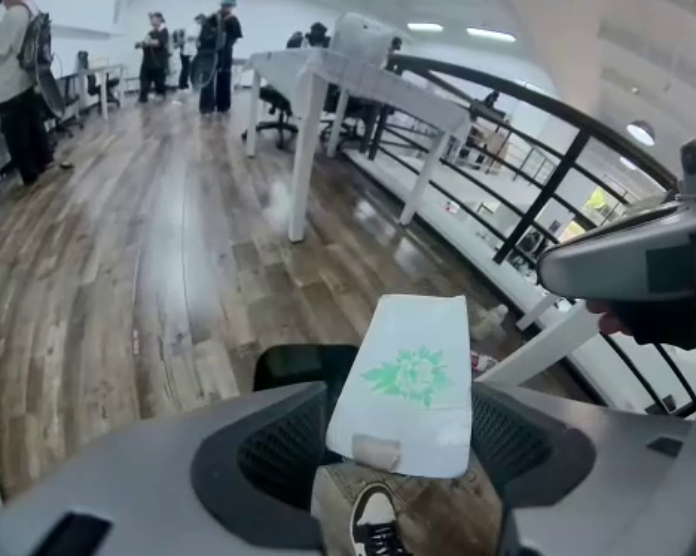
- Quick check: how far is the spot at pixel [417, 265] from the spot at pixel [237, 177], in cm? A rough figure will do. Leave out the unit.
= 123
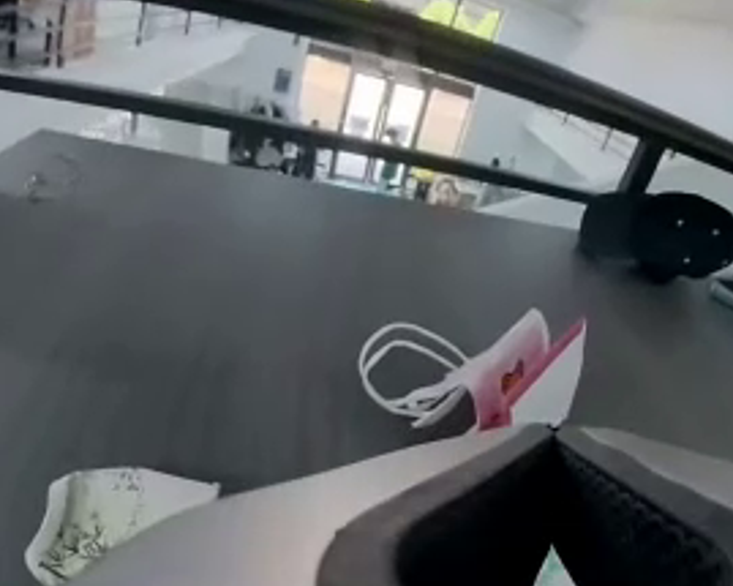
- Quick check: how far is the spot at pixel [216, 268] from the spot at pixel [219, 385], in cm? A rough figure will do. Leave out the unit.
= 15
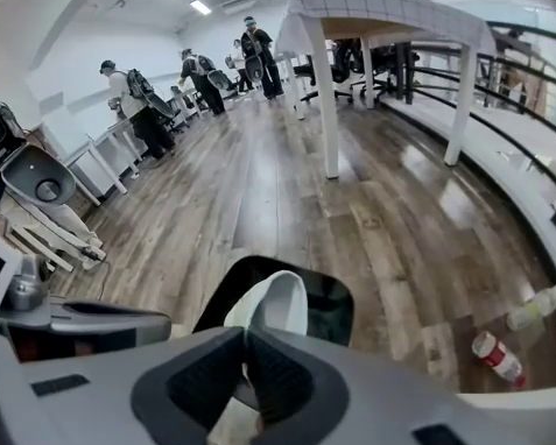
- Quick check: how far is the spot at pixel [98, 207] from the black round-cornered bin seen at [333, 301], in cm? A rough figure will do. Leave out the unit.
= 295
